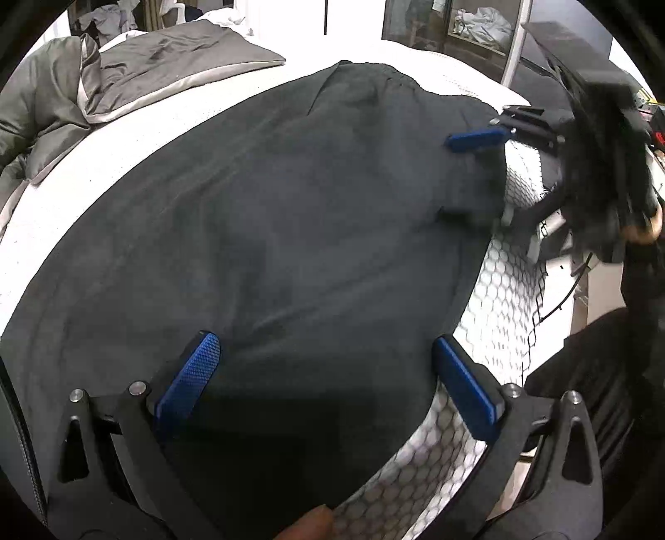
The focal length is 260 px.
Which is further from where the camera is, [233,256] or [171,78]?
[171,78]

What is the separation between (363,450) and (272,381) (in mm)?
56

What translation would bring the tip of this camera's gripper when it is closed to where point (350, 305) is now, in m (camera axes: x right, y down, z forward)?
(0.013, -0.015, 0.001)

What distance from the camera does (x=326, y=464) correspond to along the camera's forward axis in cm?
9.6

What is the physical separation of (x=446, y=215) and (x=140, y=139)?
0.445 m

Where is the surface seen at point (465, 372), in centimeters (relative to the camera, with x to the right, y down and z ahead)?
(5.5, 4.2, 8.5)

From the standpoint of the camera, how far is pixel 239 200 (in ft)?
0.526

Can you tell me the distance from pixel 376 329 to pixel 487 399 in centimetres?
7.0

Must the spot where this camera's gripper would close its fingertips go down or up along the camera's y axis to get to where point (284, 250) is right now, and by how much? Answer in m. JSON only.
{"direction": "up", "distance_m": 0.044}

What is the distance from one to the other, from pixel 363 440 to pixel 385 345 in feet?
0.166

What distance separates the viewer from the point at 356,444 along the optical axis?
10.1cm

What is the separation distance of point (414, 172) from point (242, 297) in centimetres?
14.8

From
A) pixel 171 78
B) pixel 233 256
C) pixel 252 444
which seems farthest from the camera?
pixel 171 78

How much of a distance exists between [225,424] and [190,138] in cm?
24.6

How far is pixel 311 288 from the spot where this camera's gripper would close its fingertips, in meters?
0.025

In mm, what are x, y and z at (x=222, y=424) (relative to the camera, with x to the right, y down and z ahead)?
(-53, 80, 104)

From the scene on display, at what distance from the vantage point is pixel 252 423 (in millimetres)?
107

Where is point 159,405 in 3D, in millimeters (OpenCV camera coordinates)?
(-54, 45, 61)

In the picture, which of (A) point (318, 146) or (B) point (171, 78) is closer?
(A) point (318, 146)

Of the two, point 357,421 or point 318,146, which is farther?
point 318,146

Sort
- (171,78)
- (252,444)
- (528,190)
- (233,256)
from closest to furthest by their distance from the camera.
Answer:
(252,444), (233,256), (528,190), (171,78)

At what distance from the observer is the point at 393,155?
18.4 centimetres

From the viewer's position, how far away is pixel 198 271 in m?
0.136

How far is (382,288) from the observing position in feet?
0.448

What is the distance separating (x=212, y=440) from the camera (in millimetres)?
99

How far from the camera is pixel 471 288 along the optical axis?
13.2 cm

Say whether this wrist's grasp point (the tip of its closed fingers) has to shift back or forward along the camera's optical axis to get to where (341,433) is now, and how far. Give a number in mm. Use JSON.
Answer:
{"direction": "back", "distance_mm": 26}
